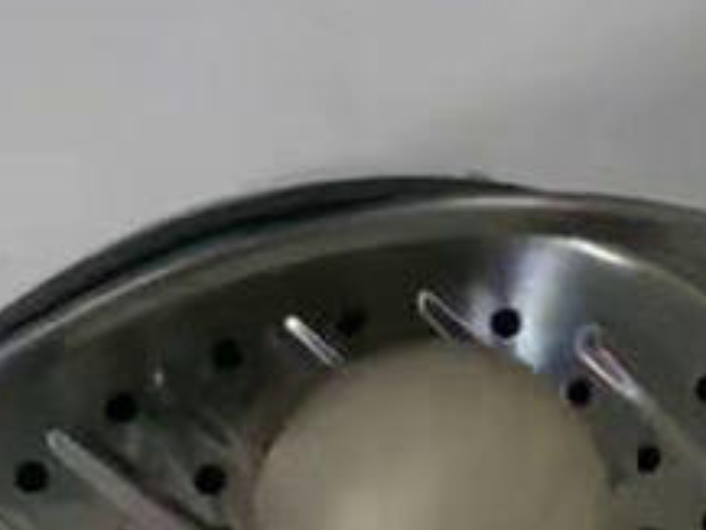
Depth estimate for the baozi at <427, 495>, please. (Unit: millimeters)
Estimated at 228 mm.
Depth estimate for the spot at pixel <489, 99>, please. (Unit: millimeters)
Estimated at 390 mm.
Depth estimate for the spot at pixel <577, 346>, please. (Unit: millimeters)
Estimated at 247 mm.
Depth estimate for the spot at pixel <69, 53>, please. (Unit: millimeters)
Estimated at 359 mm.
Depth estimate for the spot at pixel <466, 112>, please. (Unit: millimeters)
Estimated at 389 mm.
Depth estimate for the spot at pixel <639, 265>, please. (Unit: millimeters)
Estimated at 245 mm.
